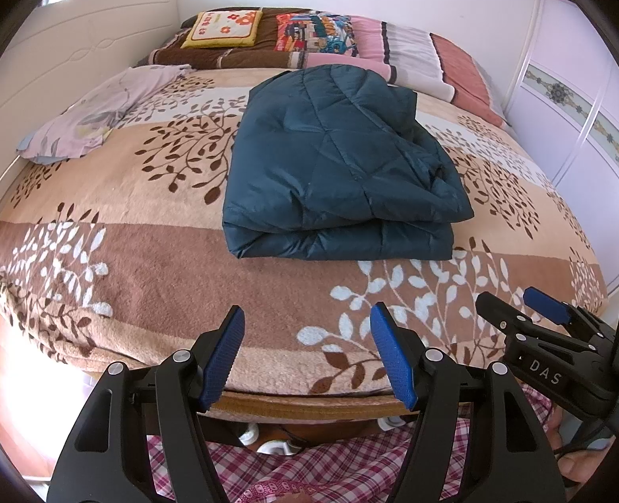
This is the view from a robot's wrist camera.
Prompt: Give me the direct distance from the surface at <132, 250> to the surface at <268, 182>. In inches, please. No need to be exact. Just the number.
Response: 8

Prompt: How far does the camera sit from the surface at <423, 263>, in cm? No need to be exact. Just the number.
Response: 29

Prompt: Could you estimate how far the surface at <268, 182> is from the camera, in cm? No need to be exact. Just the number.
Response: 20

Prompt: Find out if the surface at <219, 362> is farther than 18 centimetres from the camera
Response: No

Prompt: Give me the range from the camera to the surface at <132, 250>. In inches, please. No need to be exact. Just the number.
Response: 10

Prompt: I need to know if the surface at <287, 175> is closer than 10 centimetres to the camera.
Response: No

